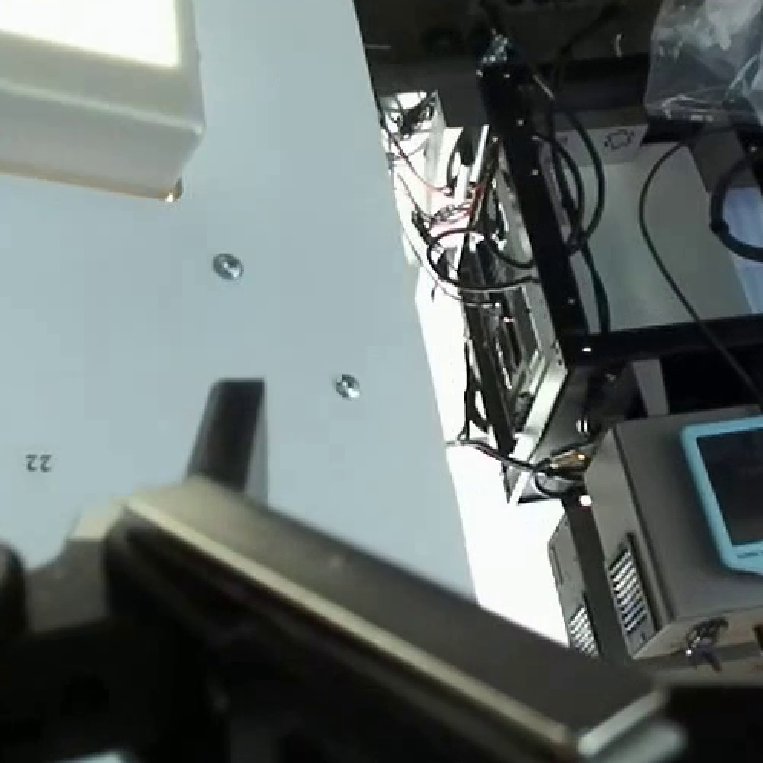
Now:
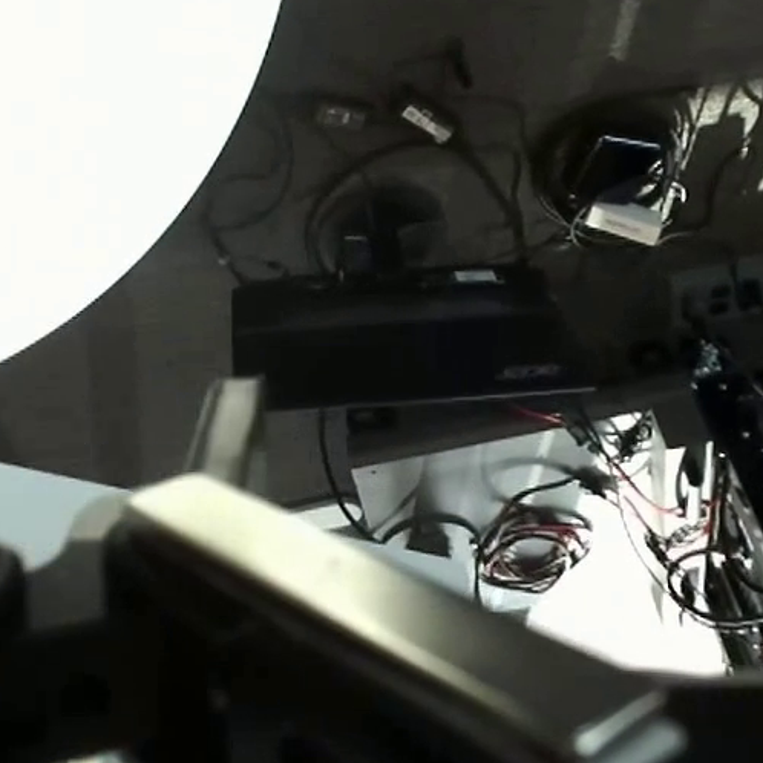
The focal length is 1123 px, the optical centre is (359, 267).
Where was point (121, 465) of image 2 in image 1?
out of view
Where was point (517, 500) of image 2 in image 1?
hidden
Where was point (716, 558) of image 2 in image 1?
[474, 237]
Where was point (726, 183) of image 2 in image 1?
out of view
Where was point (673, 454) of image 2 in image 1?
[450, 134]
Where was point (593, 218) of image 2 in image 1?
out of view
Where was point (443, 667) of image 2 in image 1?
on the gripper
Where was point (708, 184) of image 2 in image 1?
out of view
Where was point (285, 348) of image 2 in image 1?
out of view
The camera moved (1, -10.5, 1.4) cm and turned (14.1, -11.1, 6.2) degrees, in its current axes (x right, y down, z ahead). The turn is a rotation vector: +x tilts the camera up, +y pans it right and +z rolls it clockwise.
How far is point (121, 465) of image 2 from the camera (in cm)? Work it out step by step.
Match in image 1: out of view, so can't triangulate
Estimated depth ≈ 209.6 cm
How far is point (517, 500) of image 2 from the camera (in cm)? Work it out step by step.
Match in image 1: hidden, so can't triangulate
Estimated depth ≈ 209.3 cm
